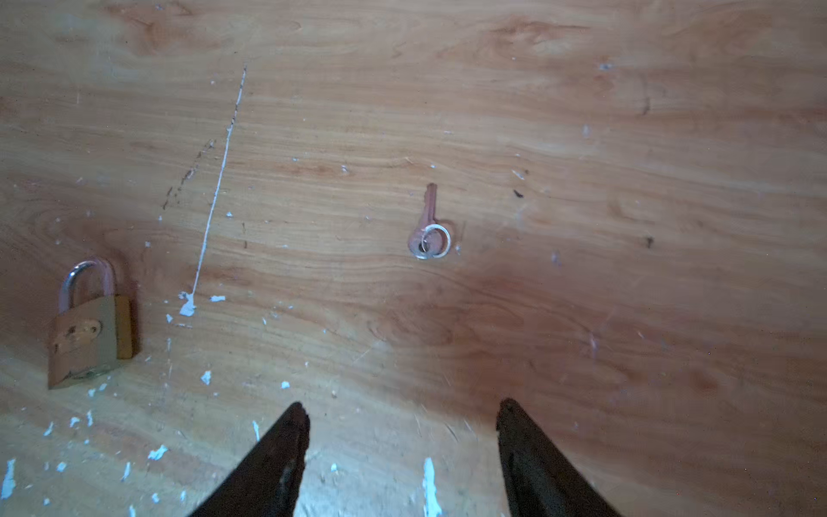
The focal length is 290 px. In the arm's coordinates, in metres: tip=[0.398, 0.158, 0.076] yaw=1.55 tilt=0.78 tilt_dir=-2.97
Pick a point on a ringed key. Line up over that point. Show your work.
Ringed key: pixel (429, 233)
Spot straight below the gripper: (421, 388)
Offset right in the picture ≈ 0.006 m
Offset up in the picture ≈ 0.079 m
Picture right, in the arm's axes = (cos(yaw), sin(yaw)) = (cos(1.55), sin(1.55)) = (0.021, 1.000)
Picture up, in the arm's axes = (-sin(yaw), cos(yaw)) = (-1.000, 0.021)
Move = offset right · picture right + offset up · picture up = 0.006 · (0.021, 1.000) + 0.079 · (-1.000, 0.021) = (-0.079, 0.008) m
New position = tip + move = (0.398, 0.158) + (-0.079, 0.008) = (0.319, 0.166) m
Length of the move = √((-0.079)² + 0.008²) = 0.079 m
Already lined up (within 0.02 m)? 0.079 ≥ 0.02, so no
